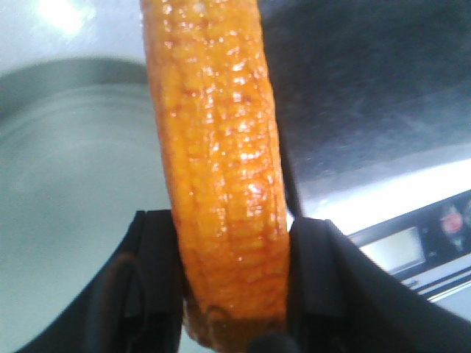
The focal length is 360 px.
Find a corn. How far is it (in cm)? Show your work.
Location: (211, 92)
Edges: (166, 179), (279, 162)
Size in the image = sqrt((279 - 166)^2 + (179 - 162)^2) = 114 px
True size: about 3.0 cm
Distance from the camera = focal length * true size / size in the image = 360 * 3.0 / 114 = 9.5 cm
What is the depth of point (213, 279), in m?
0.091
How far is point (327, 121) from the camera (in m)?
0.190
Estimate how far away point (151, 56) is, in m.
0.095
